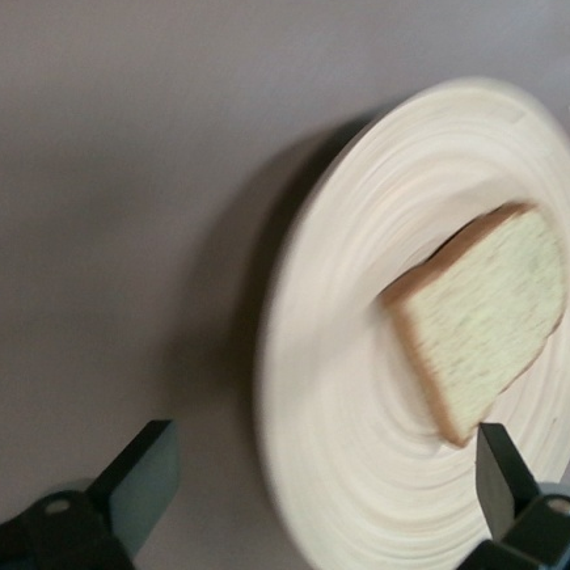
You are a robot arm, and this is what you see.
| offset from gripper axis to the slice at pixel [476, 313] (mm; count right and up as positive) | (82, 17) |
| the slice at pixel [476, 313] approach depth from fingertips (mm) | 150 |
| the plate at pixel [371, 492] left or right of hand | right |
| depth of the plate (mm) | 282 |
